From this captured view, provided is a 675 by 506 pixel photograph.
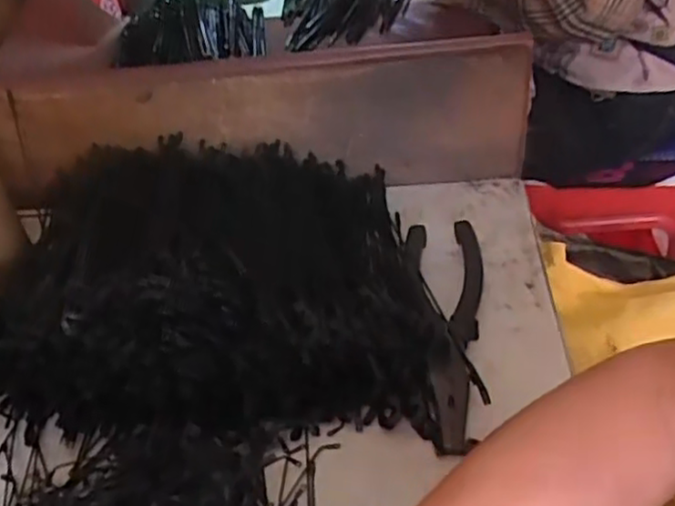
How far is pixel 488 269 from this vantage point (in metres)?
0.490

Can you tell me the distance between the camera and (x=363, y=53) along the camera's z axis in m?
0.519

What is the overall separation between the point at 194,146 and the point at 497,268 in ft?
0.862

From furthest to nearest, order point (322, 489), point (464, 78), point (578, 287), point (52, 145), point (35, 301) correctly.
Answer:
point (578, 287) → point (52, 145) → point (464, 78) → point (35, 301) → point (322, 489)

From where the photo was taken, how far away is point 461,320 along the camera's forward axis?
435mm

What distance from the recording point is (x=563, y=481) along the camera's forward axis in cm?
28.2

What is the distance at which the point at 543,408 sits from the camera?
1.037 ft

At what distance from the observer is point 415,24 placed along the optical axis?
83.8cm

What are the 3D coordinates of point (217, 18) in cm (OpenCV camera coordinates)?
(-14.6, -28.5, 83.5)

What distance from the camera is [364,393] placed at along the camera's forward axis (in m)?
0.411

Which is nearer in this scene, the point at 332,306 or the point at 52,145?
the point at 332,306

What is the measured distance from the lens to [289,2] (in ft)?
2.948

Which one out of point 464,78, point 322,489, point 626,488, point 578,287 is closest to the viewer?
point 626,488

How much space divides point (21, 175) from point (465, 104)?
0.374 metres

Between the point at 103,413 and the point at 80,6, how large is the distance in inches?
24.04

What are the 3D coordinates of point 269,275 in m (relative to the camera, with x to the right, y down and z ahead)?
(-0.043, 0.014, 0.436)

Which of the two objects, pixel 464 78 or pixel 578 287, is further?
pixel 578 287

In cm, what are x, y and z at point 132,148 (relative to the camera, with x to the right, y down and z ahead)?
(-17.1, -8.7, 57.4)

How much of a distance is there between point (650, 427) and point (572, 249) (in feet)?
1.913

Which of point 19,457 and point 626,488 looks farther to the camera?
point 19,457

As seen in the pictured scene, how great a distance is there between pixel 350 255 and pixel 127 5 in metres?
0.655

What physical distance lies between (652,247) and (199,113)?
784mm

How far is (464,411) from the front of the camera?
0.397 metres
